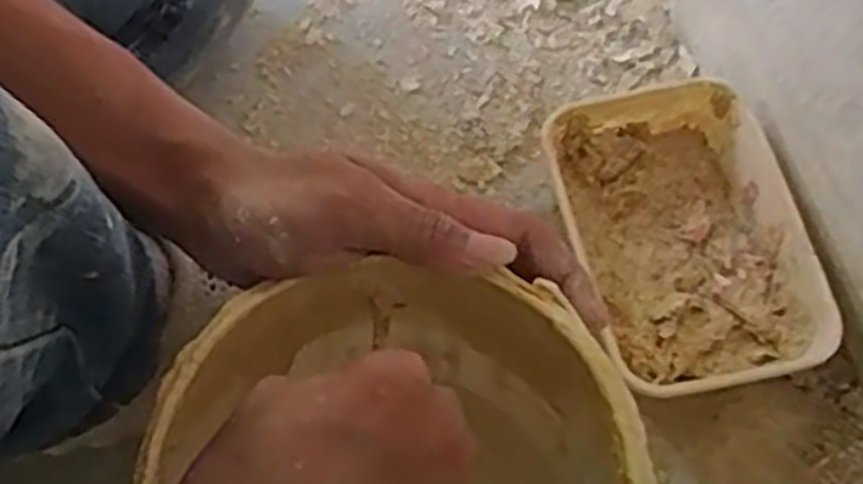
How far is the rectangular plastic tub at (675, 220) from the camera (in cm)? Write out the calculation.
Edge pixels: (640, 89), (743, 386)
Actual span ≈ 17.4 cm
Span in the image = √((743 − 640)² + (386 − 89)²) = 314 px
Focal length ≈ 950 px
Depth = focal length × actual span / span in the image = 950 × 17.4 / 314 = 52.6 cm
